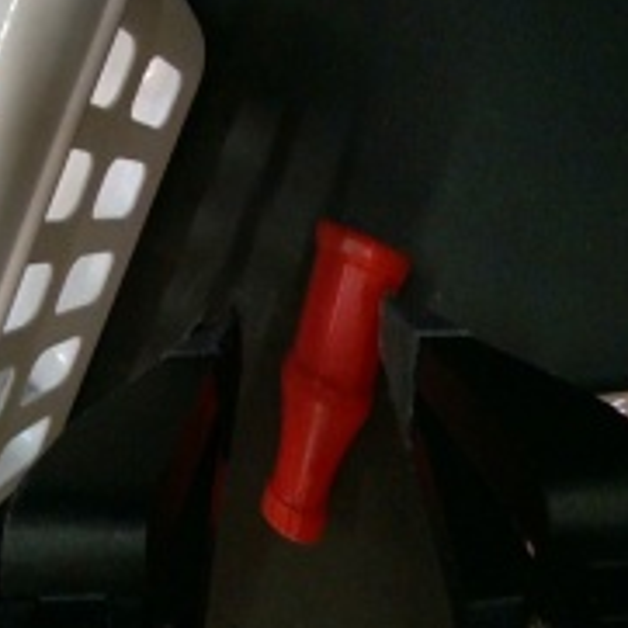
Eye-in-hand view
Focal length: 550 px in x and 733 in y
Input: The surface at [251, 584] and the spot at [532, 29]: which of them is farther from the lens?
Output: the surface at [251, 584]
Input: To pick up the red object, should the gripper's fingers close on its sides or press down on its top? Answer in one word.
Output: Sides
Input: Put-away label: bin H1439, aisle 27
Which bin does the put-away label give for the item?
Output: The label gives bin H1439.
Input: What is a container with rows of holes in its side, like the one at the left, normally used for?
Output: It is normally used for holding or carrying things.
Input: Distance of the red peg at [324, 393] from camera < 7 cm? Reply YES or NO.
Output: NO
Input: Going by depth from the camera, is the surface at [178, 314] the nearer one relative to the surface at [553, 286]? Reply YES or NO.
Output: NO
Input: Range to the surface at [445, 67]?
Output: 17.4 cm
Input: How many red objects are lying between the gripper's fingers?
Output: There is one red object between the gripper's fingers.
